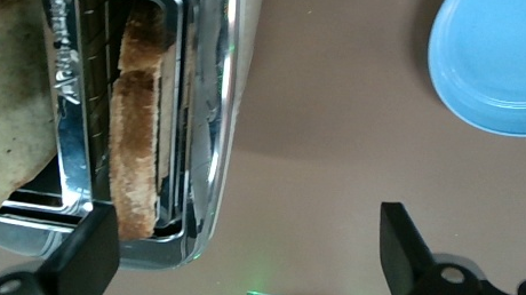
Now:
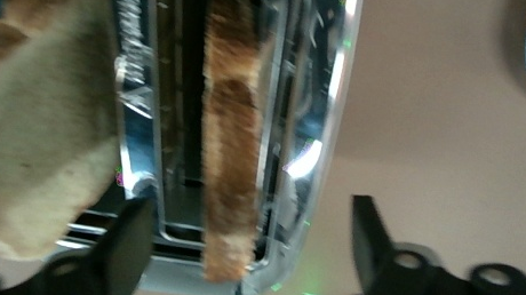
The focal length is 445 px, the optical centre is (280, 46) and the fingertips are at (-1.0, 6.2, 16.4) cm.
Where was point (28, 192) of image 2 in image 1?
out of view
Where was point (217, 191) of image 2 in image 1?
[119, 154]
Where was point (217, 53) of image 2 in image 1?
[129, 50]
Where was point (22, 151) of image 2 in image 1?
out of view
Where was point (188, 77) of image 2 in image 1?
[113, 71]
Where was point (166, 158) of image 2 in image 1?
[96, 140]
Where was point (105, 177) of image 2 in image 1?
[41, 159]
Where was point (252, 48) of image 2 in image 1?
[158, 47]
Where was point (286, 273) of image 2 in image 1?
[203, 245]
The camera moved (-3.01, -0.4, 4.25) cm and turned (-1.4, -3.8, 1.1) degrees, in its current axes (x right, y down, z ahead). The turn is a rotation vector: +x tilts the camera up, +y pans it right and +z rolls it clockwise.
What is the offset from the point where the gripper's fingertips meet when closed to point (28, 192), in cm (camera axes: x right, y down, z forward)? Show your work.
Match in image 1: out of view, so can't triangulate
Depth by eye ≈ 15.7 cm
Right of the camera = (x − centre x) × depth / focal length = (28 − 280) × 15.7 / 445 = -8.9 cm
Down from the camera = (y − centre y) × depth / focal length = (192 − 46) × 15.7 / 445 = 5.2 cm
From the fingertips = (right, down, depth) − fingertips = (-8.9, 5.2, 15.7) − (-1.0, 6.2, 16.4) = (-7.9, -1.0, -0.7) cm
Is that point where the fingertips would close? no
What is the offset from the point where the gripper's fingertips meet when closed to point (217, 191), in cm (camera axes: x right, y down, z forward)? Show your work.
Match in image 1: (119, 154)
Lens distortion: small
Without the rotation = (119, 154) rotated by (1.4, 3.8, -1.1) degrees = (154, 143)
Parallax in x = 154 − 217 = -63 px
Pixels from centre = 154 − 280 = -126 px
Depth = (focal length × move right − pixels from centre × move ahead) / parallax = (445 × (-3.01) − (-126) × 4.25) / (-63) = (-1339.45 − (-535.5)) / (-63) = -803.95 / (-63) = 12.8 cm
Right of the camera = (x − centre x) × depth / focal length = (217 − 280) × 12.8 / 445 = -1.8 cm
Down from the camera = (y − centre y) × depth / focal length = (191 − 46) × 12.8 / 445 = 4.2 cm
From the fingertips = (right, down, depth) − fingertips = (-1.8, 4.2, 12.8) − (-1.0, 6.2, 16.4) = (-0.8, -2.0, -3.6) cm
Is that point where the fingertips would close? no
